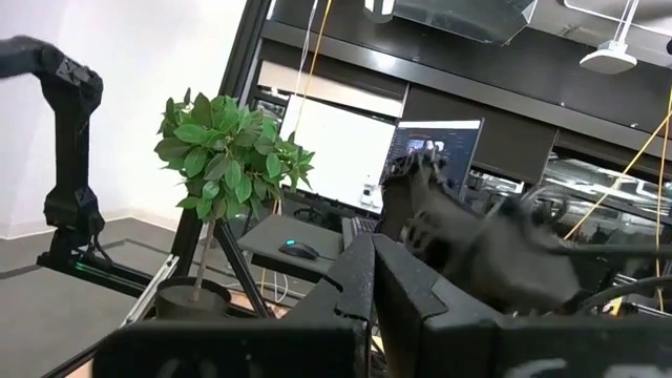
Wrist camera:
(1) How far away from the viewer does the point at 655,190 sit? Reply in plain English.
Solution: Somewhere near 350 cm.
(2) Does the point at 83,259 appear closer to the camera than the point at 177,38 in this picture?
Solution: Yes
(3) In terms of depth, which comes first from the camera: the point at 7,202 or the point at 593,110? Reply in plain English.
Solution: Should be the point at 7,202.
(4) The point at 23,261 is how far from the camera? Reply in plain English.
Solution: I'd estimate 216 cm.
(5) Quick one: depth of the point at 21,292? Reply in plain English.
Solution: Somewhere near 189 cm.
(6) Find the distance between the point at 593,110 and the point at 655,190. Reply in plain English.
Solution: Estimated: 109 cm.
